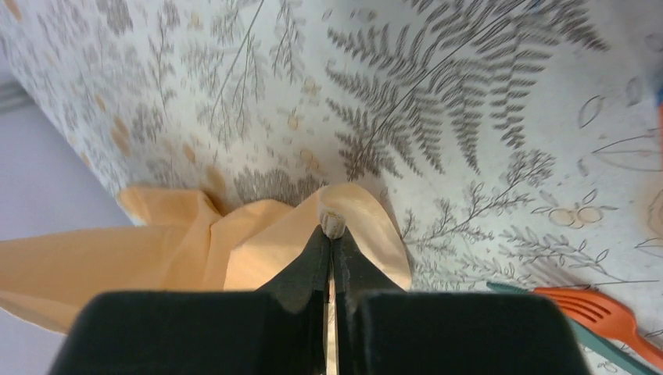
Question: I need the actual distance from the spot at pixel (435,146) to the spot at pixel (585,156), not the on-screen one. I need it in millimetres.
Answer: about 62 millimetres

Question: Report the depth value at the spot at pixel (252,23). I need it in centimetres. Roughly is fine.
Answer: about 20 centimetres

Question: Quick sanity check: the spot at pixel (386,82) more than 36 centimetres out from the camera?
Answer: no

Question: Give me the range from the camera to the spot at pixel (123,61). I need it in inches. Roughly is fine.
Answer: about 12 inches

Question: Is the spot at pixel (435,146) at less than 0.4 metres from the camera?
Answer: yes

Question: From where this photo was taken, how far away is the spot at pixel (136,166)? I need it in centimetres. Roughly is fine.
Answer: about 45 centimetres

